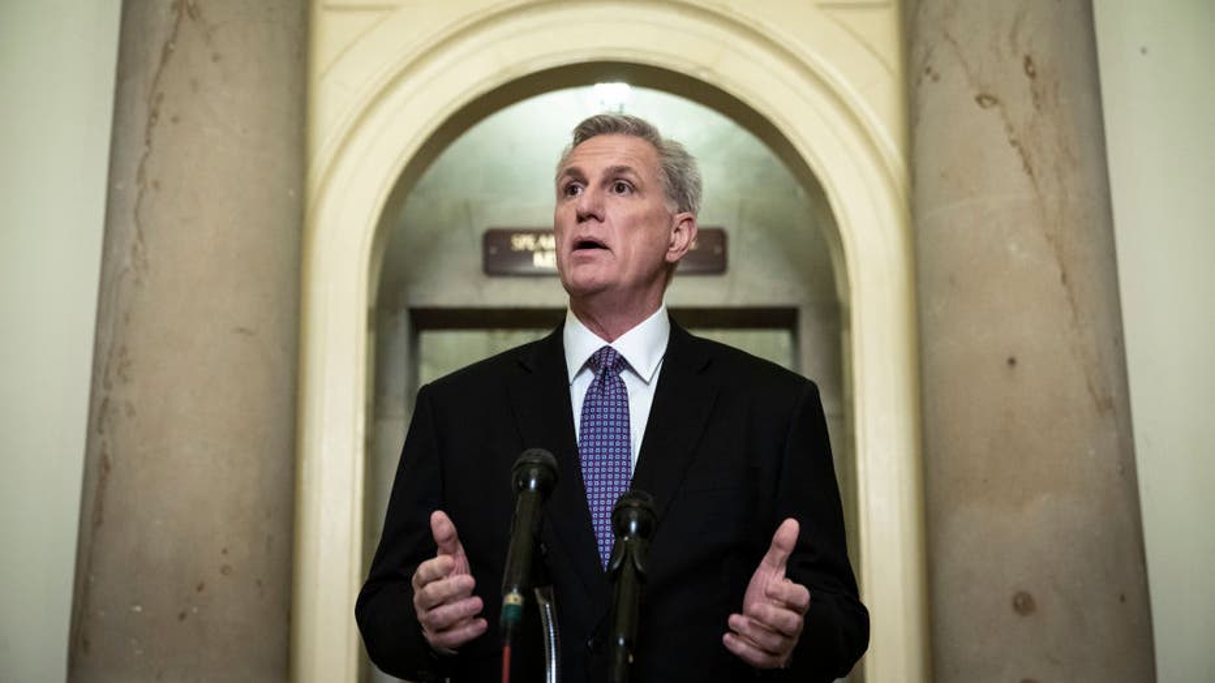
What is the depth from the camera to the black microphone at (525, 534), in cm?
145.1
